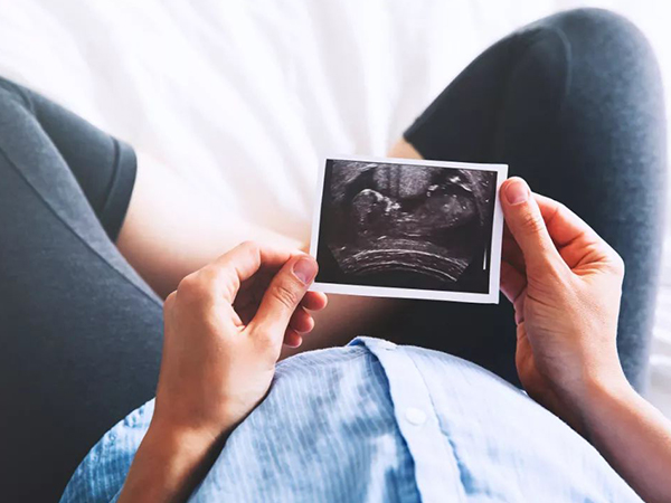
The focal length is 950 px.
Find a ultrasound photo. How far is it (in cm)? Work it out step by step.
Pixel: (409, 228)
Edges: (315, 224), (499, 235)
Size in the image = √((499 - 315)² + (235 - 224)²) = 184 px
Actual size ≈ 10.5 cm
Distance = focal length · actual size / size in the image = 950 · 10.5 / 184 = 54.2 cm
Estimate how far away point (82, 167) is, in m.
0.631
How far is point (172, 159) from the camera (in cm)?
70.1
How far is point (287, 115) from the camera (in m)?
0.729
